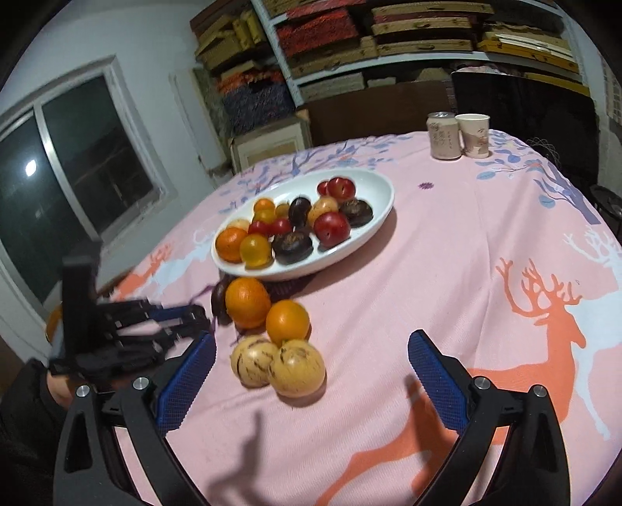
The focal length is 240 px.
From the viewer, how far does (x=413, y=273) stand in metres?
0.208

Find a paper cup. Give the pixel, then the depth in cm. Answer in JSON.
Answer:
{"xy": [474, 134], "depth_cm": 32.5}

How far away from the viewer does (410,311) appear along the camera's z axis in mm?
179

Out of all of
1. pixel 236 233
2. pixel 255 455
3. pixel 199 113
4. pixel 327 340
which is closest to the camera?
pixel 255 455

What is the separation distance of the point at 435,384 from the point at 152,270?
19.30 inches

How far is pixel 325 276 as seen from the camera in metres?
0.244

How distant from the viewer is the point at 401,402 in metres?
0.122

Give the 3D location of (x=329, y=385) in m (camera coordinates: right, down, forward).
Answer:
(0.012, 0.086, 0.157)

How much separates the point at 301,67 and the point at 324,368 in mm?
1530

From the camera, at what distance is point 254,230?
28.9 cm

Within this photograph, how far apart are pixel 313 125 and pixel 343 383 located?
1.456 metres

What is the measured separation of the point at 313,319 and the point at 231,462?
14.2 centimetres

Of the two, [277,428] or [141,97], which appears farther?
[141,97]

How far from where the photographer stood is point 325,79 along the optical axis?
3.622 feet

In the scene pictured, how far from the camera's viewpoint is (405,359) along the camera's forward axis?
0.499 ft

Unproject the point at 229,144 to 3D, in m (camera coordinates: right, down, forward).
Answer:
(-0.616, -0.887, 1.531)

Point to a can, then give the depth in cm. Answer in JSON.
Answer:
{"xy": [443, 134], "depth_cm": 34.9}

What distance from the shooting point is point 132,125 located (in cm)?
97.2

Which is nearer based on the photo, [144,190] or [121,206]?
[121,206]

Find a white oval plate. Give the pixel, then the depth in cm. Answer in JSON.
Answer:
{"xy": [373, 187], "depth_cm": 31.8}
